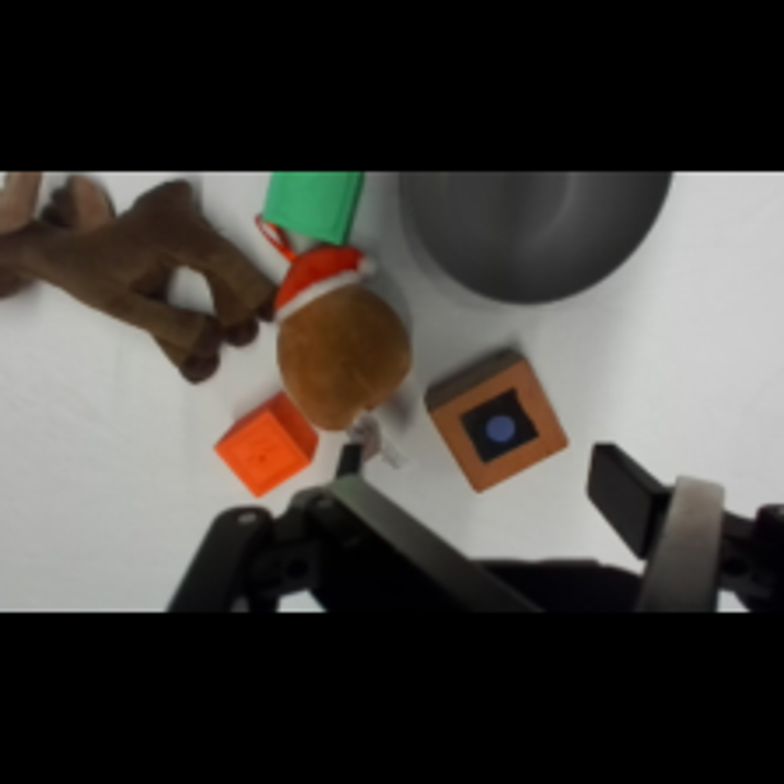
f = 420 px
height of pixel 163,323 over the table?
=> 4.0 centimetres
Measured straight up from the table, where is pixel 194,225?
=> 3.4 centimetres
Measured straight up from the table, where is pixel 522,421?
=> 3.9 centimetres
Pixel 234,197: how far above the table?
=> 0.0 centimetres
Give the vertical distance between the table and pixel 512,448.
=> 3.9 centimetres
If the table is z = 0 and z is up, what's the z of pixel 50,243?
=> 4.8 centimetres
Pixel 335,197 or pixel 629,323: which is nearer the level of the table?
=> Pixel 629,323
